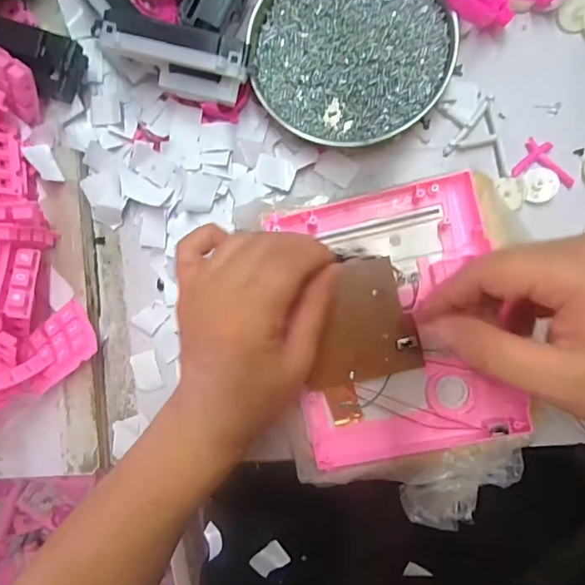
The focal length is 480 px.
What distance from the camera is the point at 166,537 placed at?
0.909 feet

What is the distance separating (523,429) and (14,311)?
32.8 cm

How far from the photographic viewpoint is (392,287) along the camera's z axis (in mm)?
307

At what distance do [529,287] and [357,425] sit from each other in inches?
5.82

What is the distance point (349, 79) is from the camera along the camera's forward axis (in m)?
0.34

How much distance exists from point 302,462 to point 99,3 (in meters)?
0.34

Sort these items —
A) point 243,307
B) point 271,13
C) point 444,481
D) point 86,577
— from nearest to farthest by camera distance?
point 243,307, point 86,577, point 444,481, point 271,13

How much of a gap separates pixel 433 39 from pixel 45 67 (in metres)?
0.27

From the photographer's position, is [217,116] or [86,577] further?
[217,116]

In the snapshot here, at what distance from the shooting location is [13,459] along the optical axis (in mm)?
357

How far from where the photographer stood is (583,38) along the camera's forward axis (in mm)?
335

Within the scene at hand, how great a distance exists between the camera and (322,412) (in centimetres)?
31.5

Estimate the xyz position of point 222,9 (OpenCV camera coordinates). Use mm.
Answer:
(-48, -192, 330)

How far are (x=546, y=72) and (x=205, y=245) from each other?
0.865 feet

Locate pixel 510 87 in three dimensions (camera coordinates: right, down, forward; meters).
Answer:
(0.150, -0.141, 0.342)

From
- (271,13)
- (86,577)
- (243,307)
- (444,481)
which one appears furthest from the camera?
(271,13)

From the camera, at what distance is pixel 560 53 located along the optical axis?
0.34 meters

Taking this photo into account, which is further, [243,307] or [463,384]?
[463,384]

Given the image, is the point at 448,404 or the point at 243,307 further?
the point at 448,404

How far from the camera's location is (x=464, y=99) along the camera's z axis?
13.41 inches

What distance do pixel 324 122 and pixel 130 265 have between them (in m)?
0.18

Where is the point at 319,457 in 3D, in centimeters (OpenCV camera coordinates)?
(1.6, 10.5, 30.7)

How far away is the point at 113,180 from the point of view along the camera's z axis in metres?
0.35
